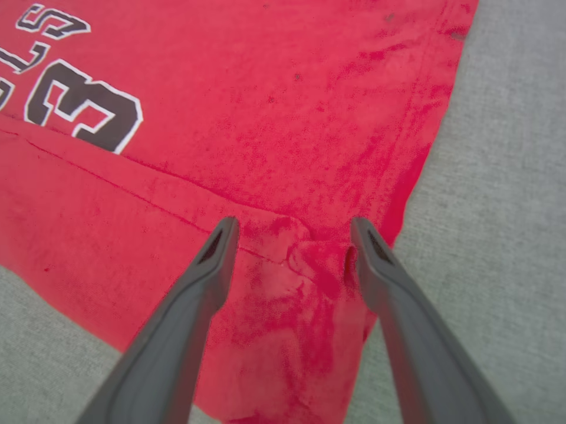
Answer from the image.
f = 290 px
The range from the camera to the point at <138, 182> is 0.147 m.
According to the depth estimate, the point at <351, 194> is 0.131 m from the camera.
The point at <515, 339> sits 0.110 m from the camera.
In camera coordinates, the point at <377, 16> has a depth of 0.161 m.
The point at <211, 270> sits 0.084 m from the camera.
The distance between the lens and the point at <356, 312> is 0.117 m.
